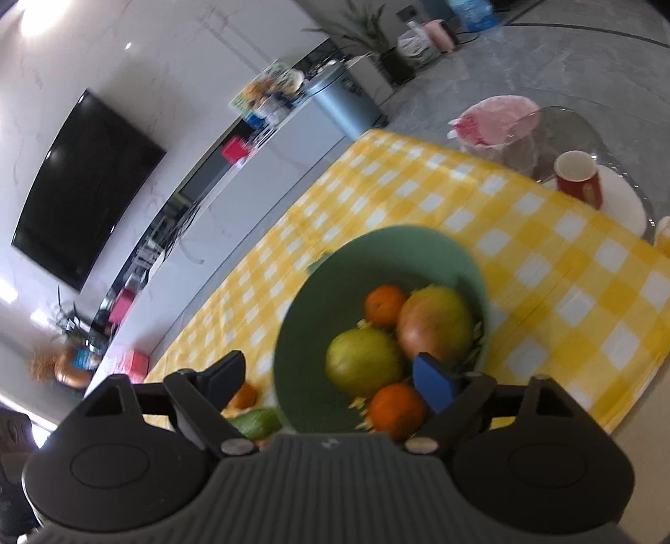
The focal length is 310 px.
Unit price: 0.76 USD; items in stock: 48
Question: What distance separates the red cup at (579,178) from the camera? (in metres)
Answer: Around 0.37 meters

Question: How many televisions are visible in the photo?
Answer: One television.

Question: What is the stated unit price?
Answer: 0.76 USD

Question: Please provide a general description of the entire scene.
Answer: A black gripper is positioned over a table in a bright room, with a bowl of assorted fruit on a checked cloth in front of it. A dark screen is mounted on a marble-patterned wall above a long, low cabinet holding various items. The floor is grey and glossy, and a potted plant stands in the background.

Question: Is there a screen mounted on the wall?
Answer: Yes, a screen is mounted on the wall.

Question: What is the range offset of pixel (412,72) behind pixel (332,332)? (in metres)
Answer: Around 1.27 meters

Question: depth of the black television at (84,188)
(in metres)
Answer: Around 1.41 meters

